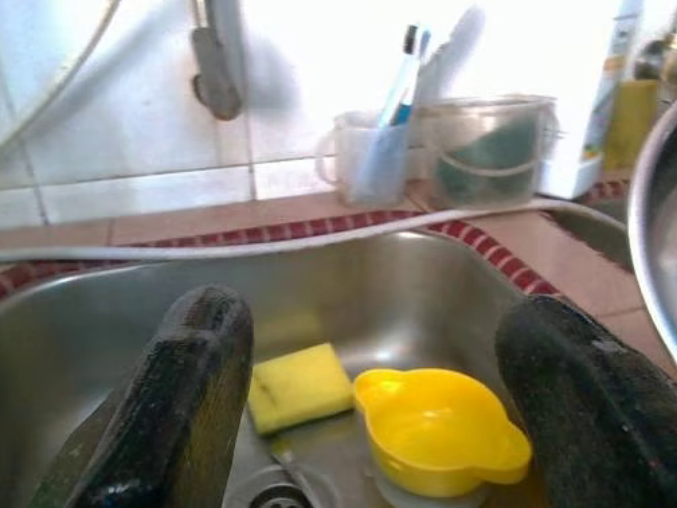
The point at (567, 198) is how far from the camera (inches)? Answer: The depth is 20.7 inches.
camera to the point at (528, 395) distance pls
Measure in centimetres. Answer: About 9.2 centimetres from the camera.
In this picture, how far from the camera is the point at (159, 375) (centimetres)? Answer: Around 6.9 centimetres.
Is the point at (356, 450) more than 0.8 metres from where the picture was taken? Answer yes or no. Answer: no
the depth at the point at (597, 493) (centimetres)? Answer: About 7.0 centimetres.
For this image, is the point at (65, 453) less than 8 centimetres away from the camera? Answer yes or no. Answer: yes
